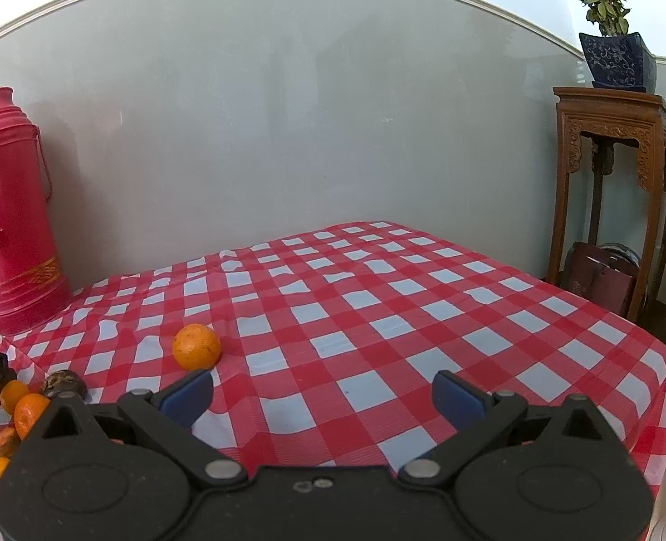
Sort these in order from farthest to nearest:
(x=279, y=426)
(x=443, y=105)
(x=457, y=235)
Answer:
1. (x=457, y=235)
2. (x=443, y=105)
3. (x=279, y=426)

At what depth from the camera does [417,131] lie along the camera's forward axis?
0.633 meters

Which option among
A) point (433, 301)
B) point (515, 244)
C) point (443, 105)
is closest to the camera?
point (433, 301)

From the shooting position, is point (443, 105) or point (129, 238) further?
point (443, 105)

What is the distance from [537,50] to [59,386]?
1208 millimetres

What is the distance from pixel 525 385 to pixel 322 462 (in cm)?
14.4

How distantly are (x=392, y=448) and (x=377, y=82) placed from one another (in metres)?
0.615

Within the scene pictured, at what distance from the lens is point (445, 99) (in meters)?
0.635

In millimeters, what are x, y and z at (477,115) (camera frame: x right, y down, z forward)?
(334, -364, 677)

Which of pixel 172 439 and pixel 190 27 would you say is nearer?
pixel 172 439

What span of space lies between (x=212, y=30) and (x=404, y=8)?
391 millimetres

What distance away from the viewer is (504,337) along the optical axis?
0.820 feet

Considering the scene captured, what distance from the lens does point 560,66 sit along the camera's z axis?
0.745 m

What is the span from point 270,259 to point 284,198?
0.471 feet

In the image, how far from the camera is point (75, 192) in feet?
1.402

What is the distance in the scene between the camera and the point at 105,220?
461 millimetres

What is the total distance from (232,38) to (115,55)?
7.95 inches

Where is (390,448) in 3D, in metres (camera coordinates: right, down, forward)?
(0.032, 0.097, 0.166)

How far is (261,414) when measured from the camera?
19.3 cm

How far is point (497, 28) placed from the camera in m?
0.629

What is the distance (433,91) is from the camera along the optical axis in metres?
0.620

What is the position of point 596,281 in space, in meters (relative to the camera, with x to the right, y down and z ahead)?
(0.644, 0.015, 0.640)

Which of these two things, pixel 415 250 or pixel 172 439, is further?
pixel 415 250
